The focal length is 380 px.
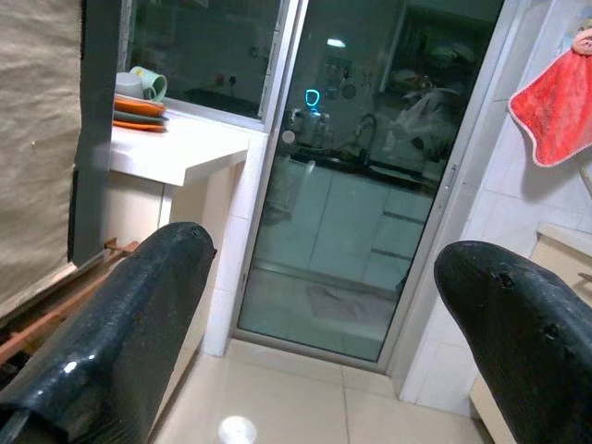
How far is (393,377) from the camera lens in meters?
1.315

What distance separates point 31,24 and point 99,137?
0.155 meters

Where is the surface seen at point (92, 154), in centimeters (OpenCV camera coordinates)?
(-25.1, -8.0, 47.1)

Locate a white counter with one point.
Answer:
[186,149]

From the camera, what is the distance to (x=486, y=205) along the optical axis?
1014mm

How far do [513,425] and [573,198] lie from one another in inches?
44.87

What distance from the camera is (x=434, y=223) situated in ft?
3.917

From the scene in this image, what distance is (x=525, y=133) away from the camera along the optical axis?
3.139 feet

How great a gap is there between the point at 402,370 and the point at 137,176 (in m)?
1.069

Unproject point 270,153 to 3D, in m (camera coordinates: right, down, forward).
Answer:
(-0.067, -0.198, 1.145)

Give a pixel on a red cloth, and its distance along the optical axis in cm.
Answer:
[555,103], 89.6 cm

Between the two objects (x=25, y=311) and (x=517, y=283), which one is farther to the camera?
(x=25, y=311)

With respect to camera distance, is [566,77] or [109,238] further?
[566,77]

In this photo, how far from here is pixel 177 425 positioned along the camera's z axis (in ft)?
3.340

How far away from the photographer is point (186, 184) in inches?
26.23

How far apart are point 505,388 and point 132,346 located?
72mm

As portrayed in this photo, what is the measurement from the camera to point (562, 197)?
978 millimetres

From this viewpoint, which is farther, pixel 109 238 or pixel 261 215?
pixel 261 215

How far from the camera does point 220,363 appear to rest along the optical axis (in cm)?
128.4
